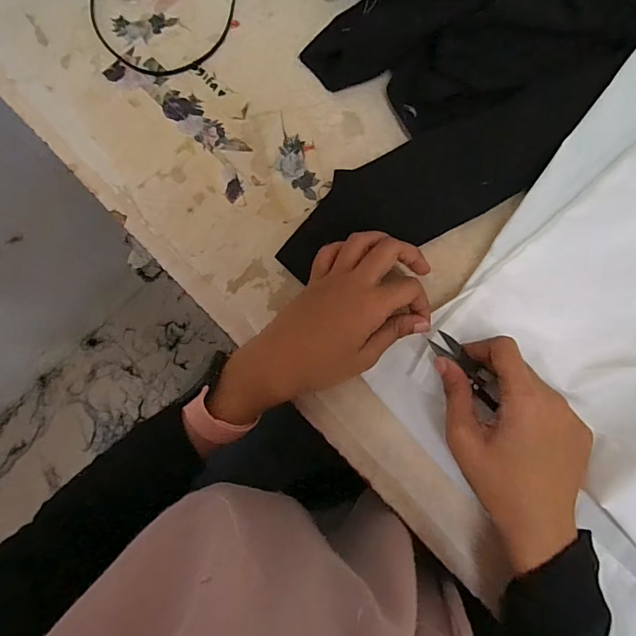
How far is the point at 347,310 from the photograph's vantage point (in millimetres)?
306

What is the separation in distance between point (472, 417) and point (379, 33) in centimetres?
32.6

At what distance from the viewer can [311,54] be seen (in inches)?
14.95

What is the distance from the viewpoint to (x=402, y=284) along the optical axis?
318 millimetres

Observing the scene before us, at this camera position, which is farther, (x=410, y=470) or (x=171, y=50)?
(x=171, y=50)

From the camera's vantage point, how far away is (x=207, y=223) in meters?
0.377

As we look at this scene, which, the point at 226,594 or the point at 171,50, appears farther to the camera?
the point at 171,50

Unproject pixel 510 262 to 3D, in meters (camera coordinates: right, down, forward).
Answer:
(0.148, -0.043, 0.333)

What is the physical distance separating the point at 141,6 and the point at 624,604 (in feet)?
2.055

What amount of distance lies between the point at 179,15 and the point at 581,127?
14.62 inches

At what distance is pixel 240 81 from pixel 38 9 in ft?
0.663

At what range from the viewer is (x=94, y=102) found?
38.5 cm

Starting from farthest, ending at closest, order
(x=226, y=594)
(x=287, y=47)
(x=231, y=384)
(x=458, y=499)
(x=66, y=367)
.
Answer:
(x=66, y=367) → (x=287, y=47) → (x=458, y=499) → (x=231, y=384) → (x=226, y=594)

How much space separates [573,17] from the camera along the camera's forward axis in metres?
0.315

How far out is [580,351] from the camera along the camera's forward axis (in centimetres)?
32.5

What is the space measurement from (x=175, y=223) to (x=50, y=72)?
0.615 feet

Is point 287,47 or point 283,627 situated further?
point 287,47

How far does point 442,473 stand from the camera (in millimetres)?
351

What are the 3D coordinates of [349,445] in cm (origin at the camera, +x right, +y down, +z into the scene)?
(2.5, 9.8, 35.3)

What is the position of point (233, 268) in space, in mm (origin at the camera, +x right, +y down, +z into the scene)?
(-71, -43, 373)

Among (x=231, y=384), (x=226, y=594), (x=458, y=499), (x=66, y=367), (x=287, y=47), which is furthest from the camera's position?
(x=66, y=367)

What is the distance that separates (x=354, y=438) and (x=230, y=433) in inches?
3.93

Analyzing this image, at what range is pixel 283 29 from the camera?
1.283ft
